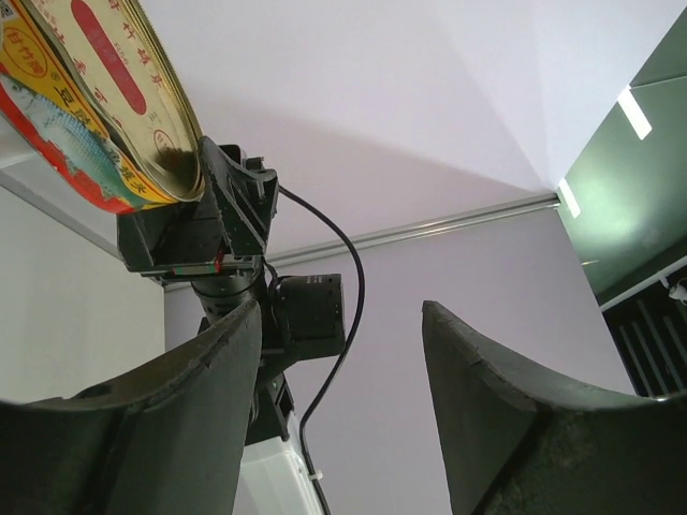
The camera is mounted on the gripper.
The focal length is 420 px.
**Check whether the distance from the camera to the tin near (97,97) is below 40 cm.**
Yes.

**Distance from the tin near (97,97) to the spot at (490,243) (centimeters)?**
The distance is about 87.9 cm.

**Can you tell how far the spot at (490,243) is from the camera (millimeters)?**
Estimated at 939 mm.

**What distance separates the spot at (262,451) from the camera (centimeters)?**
34.4 cm.

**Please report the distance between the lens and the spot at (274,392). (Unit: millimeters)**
354 mm, roughly.

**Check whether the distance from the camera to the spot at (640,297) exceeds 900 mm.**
Yes.

